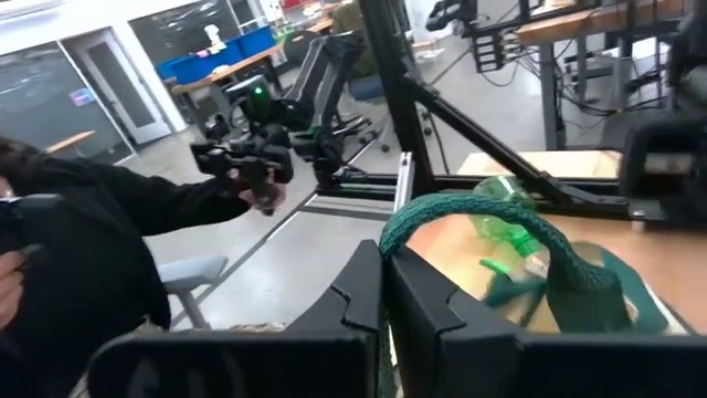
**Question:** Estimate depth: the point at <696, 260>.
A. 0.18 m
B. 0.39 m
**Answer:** B

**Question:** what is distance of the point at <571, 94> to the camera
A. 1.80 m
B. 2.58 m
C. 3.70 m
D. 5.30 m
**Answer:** B

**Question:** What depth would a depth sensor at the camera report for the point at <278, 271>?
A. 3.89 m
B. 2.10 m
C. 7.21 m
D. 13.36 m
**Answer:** B

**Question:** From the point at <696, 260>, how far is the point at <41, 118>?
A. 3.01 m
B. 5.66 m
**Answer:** B

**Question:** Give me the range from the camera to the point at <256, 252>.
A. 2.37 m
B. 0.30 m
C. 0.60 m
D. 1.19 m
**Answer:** A

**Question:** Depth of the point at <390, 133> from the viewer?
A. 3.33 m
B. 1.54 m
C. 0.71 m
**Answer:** A

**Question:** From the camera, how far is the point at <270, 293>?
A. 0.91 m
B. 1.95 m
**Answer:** B

